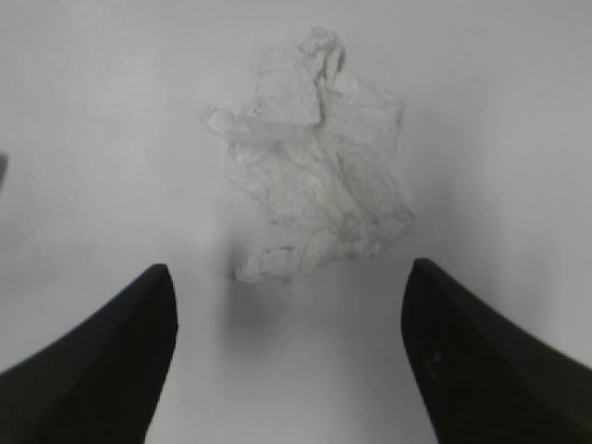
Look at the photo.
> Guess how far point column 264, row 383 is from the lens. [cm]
Somewhere near 22.0 cm.
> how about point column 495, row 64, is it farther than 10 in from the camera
no
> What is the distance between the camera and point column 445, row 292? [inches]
It's roughly 3.9 in from the lens.
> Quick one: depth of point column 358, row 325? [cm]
It's roughly 21.9 cm from the lens.
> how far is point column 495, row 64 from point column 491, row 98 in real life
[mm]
Roughly 16 mm.
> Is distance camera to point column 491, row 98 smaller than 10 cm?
no
